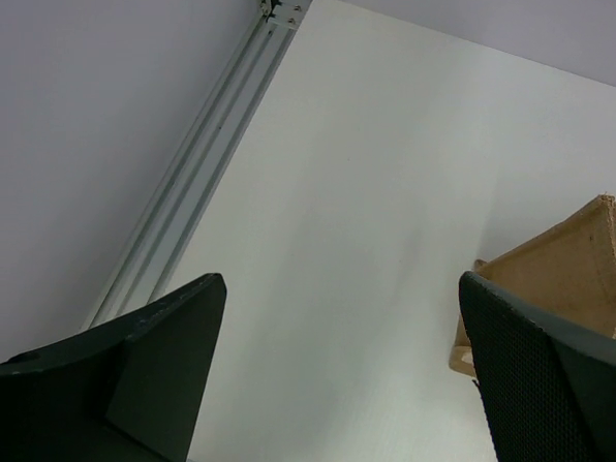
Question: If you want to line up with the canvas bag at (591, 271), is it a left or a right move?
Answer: Right

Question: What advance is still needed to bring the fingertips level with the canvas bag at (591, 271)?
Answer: 3.6 inches

